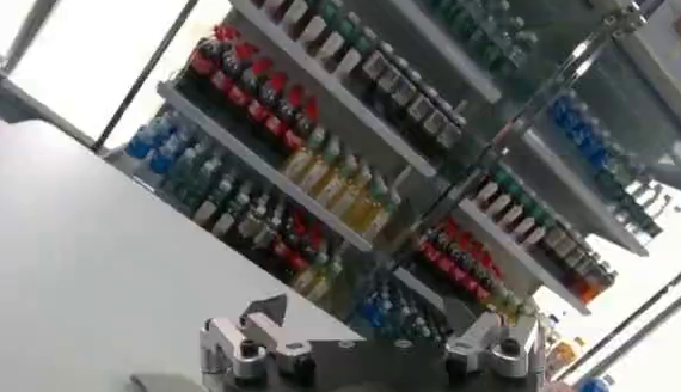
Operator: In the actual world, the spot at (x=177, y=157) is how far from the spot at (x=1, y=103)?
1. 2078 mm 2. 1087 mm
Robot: 2
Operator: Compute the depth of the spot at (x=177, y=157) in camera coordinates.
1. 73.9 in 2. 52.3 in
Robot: 2
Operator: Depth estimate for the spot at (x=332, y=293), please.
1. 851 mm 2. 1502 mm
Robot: 2
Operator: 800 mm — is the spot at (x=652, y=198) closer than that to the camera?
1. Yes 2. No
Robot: 2
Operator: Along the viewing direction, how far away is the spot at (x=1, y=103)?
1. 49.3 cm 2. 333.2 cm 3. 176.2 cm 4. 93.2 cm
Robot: 3
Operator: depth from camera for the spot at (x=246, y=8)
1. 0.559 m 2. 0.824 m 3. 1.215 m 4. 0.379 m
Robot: 3
